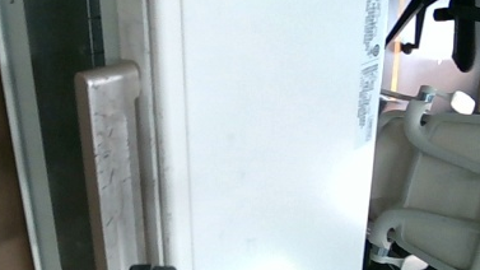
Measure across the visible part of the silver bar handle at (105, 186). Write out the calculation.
True span ≈ 2.5 cm
Opposite edges: (86, 188), (141, 184)
Apparent span = √((141 − 86)² + (188 − 184)²) = 55 px
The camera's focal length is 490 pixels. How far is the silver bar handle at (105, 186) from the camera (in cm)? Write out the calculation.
Distance from the camera = focal length × true span / apparent span = 490 × 2.5 / 55 = 22.3 cm
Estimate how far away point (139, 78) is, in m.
0.22
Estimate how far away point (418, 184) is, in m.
1.38
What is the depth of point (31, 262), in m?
0.43
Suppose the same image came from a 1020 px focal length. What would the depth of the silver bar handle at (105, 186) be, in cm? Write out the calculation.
Distance from the camera = focal length × true span / apparent span = 1020 × 2.5 / 55 = 46.4 cm
